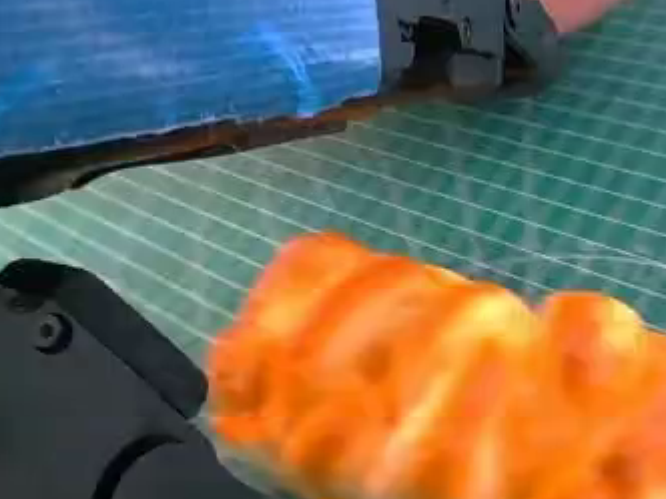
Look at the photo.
Judging by eye, pixel (x=368, y=433) is 15.6 cm from the camera.
The camera sees pixel (x=253, y=387) at a depth of 17.6 cm.
From pixel (x=253, y=387) to pixel (x=293, y=363) it is 1.2 cm.
Pixel (x=223, y=361) lies at roughly 18.5 cm from the camera.
Seen from the camera, pixel (x=293, y=363) lies at a depth of 17.1 cm.
